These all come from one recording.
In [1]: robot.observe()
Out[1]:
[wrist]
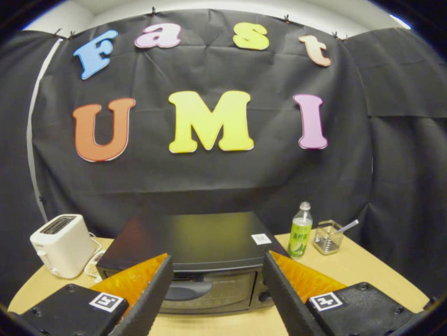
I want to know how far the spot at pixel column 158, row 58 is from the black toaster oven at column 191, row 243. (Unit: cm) 91.6 cm.
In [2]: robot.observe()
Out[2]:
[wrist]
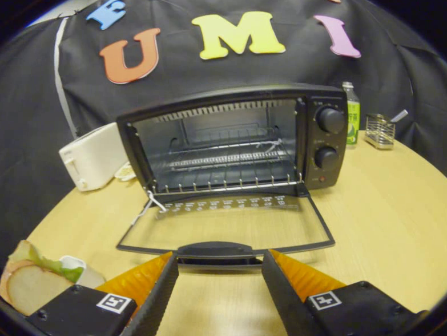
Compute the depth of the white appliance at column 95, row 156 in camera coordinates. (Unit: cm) 42.3 cm.
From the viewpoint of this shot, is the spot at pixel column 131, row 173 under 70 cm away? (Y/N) Y.
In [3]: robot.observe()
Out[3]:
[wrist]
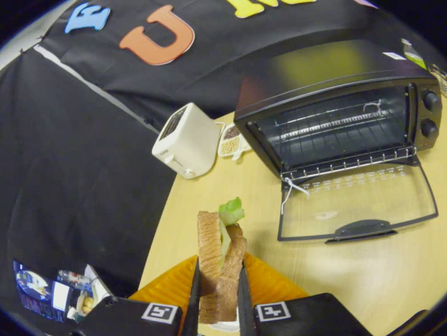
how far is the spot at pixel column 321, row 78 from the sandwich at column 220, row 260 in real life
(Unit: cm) 27.9 cm.
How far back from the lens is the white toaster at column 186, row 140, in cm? 47.7 cm.
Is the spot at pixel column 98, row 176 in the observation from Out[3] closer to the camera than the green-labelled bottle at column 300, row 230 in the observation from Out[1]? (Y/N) N.
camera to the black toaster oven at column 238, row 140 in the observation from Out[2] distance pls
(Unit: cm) 46.0 cm.
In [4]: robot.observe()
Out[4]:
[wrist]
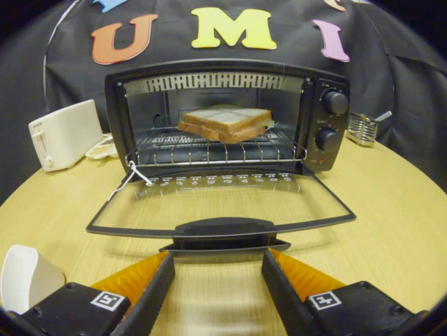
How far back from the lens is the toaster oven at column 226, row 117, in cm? 24.9 cm.
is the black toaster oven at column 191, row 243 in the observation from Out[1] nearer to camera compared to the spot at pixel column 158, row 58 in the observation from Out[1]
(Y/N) Y.
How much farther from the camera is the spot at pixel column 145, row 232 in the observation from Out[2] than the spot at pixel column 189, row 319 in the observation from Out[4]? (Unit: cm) 17.3 cm.
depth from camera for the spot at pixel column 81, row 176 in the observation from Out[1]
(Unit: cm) 65.9 cm.
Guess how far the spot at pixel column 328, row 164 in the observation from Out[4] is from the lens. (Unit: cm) 27.2 cm.
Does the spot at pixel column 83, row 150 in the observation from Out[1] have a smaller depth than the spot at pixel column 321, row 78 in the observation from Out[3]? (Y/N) N.
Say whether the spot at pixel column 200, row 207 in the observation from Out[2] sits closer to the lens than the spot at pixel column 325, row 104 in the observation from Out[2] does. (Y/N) N.
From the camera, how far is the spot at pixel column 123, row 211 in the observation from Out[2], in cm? 33.1 cm.
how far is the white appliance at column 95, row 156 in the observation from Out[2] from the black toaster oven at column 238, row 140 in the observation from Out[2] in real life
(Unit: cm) 38.5 cm.
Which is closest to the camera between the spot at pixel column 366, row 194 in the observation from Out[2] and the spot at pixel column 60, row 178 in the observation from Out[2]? The spot at pixel column 366, row 194 in the observation from Out[2].
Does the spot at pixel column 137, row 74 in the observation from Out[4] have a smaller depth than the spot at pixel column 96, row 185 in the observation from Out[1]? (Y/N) Y.
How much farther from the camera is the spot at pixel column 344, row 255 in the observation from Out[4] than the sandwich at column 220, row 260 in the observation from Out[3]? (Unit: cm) 3.2 cm.
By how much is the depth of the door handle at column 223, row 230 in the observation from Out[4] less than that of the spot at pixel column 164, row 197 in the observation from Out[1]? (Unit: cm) 59.7 cm.
